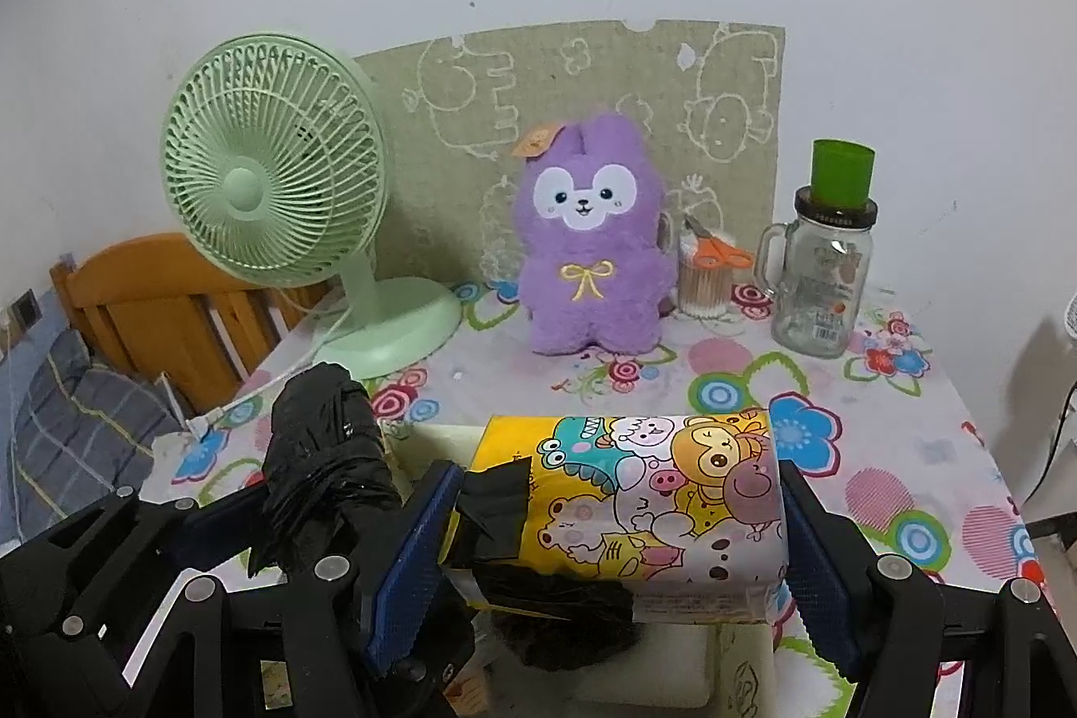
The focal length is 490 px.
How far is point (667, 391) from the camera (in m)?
0.40
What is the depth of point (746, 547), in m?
0.09
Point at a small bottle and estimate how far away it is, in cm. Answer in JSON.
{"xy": [817, 292], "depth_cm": 38.5}
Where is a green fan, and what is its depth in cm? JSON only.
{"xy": [277, 155], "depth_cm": 26.5}
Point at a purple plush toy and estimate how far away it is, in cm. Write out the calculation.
Position in the image: (596, 278)
Edges: (522, 240), (657, 231)
Size in pixels = √((657 − 522)² + (240 − 231)²) = 135 px
True size ≈ 12.0 cm
Distance from the camera = focal length × true size ÷ size in pixels = 490 × 12.0 ÷ 135 = 43.6 cm
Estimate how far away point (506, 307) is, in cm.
51.7
